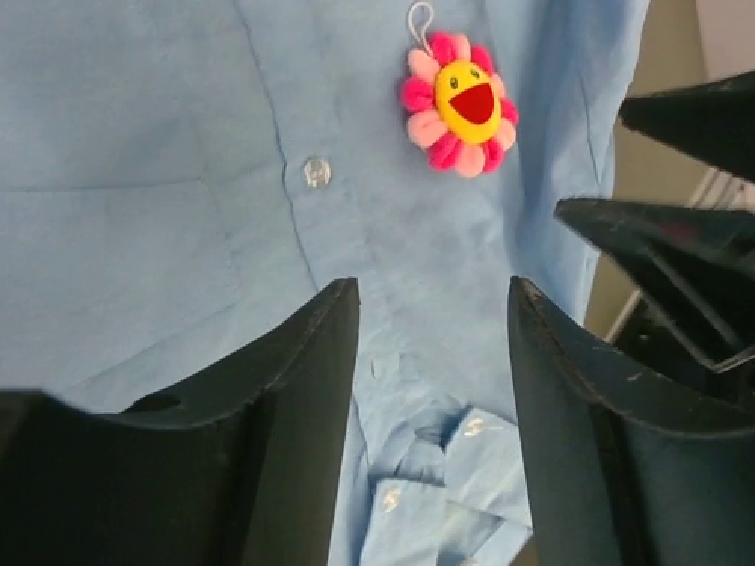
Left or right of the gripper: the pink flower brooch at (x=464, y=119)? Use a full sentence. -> Relative to the end effector, the pink flower brooch at (x=464, y=119) falls on the right.
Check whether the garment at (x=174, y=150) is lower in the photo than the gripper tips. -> No.
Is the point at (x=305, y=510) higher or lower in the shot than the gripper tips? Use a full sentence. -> In the shot, the point at (x=305, y=510) appears lower than the gripper tips.
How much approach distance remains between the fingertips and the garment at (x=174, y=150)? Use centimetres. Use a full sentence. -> The fingertips would come level with the garment at (x=174, y=150) after a forward move of 5.6 centimetres.
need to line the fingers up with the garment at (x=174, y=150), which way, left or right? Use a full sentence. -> Aligning the TCP with the garment at (x=174, y=150) requires a shift to the left.
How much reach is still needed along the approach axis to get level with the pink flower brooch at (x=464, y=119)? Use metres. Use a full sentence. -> The along-axis distance from the fingertips to the pink flower brooch at (x=464, y=119) works out to 0.128 metres.
